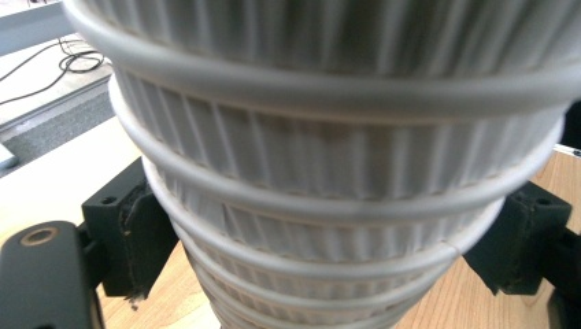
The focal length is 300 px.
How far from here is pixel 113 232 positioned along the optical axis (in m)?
0.07

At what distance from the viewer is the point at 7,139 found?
4.293 ft

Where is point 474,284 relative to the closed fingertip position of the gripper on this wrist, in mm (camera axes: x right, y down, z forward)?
(147, 100, 139)

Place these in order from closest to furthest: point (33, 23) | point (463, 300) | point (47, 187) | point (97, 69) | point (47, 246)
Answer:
point (47, 246) → point (463, 300) → point (47, 187) → point (33, 23) → point (97, 69)

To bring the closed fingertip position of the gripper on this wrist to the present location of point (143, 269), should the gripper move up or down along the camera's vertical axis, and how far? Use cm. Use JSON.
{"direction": "down", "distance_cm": 2.4}

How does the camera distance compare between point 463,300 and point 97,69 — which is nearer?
point 463,300

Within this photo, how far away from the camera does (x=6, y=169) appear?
1168mm

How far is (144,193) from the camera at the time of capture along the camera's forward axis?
7.4 centimetres

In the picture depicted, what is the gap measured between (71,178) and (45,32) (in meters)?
1.52

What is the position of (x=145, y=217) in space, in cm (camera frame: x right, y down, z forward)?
(-3.6, 1.3, 7.3)

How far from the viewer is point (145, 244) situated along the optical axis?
74 mm

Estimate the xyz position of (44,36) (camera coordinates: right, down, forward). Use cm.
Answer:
(-114.9, -60.0, 137.8)

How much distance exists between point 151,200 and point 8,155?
1541 millimetres

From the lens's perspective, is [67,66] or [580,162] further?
[67,66]

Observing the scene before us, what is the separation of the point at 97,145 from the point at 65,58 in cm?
193.8

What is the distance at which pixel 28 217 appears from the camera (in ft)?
0.95

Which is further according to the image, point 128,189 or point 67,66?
point 67,66

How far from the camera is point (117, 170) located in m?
0.34

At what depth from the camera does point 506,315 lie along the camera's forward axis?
0.23m

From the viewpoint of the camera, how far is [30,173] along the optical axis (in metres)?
0.33

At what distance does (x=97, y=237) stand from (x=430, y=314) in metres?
0.25

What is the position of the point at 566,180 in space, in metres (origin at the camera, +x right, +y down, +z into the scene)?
(0.315, 0.018, 0.337)

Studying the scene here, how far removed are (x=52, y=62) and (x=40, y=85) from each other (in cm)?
26.9

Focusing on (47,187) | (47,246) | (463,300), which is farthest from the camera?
(47,187)

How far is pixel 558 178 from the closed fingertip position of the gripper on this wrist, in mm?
373

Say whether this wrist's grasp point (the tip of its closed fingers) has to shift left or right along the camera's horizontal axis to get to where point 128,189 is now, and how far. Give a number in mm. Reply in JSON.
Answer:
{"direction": "left", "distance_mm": 49}

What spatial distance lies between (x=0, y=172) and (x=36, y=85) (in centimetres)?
69.1
